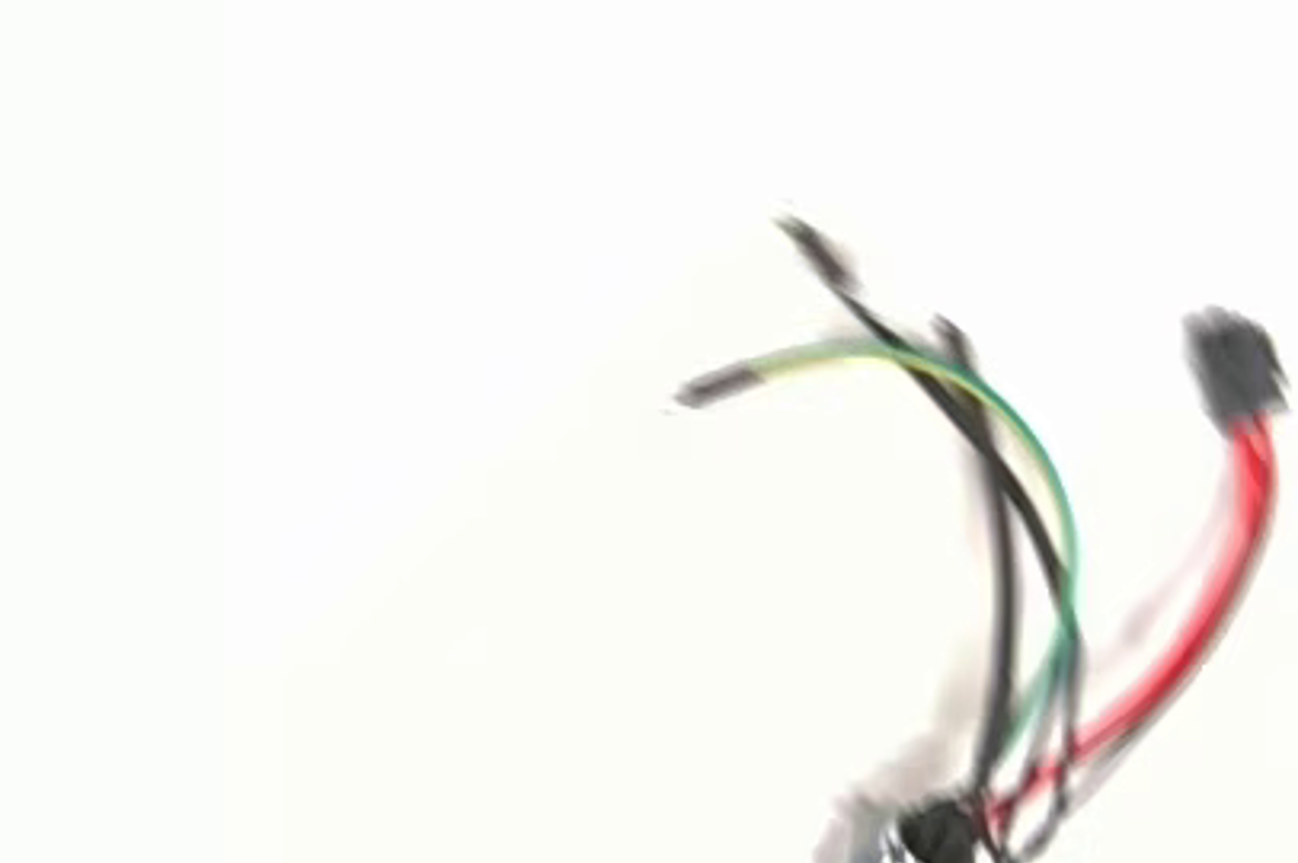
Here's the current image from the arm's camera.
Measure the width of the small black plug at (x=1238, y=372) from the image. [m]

That'd be about 0.019 meters.

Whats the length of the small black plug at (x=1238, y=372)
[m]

Approximately 0.027 meters.

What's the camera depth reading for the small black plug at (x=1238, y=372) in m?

Roughly 0.296 meters.

